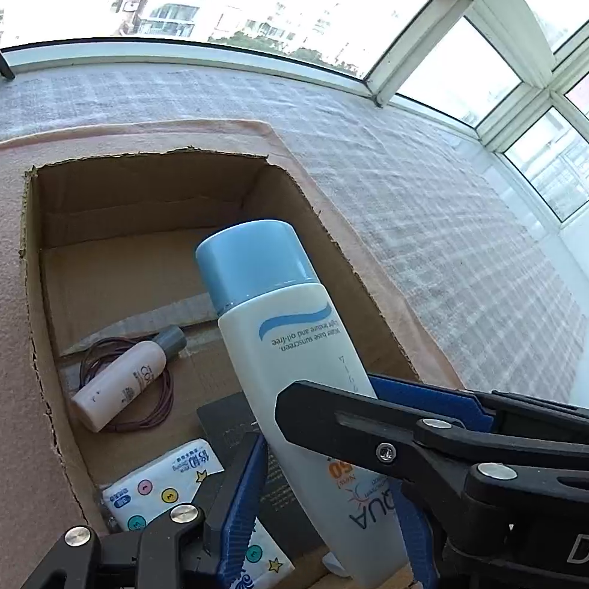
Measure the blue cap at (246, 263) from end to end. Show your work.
True span ≈ 3.8 cm
Edge pixels: (203, 278), (301, 245)
Span in the image = √((301 − 203)² + (278 − 245)²) = 103 px
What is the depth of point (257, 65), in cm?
46.5
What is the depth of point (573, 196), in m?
1.071
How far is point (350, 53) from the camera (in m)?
0.570
